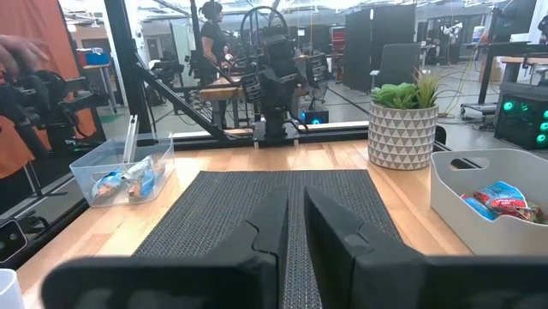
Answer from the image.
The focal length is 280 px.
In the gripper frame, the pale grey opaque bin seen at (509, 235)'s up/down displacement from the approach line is twelve centimetres down.
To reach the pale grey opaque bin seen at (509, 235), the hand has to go right.
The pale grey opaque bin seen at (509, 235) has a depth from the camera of twenty-seven centimetres.
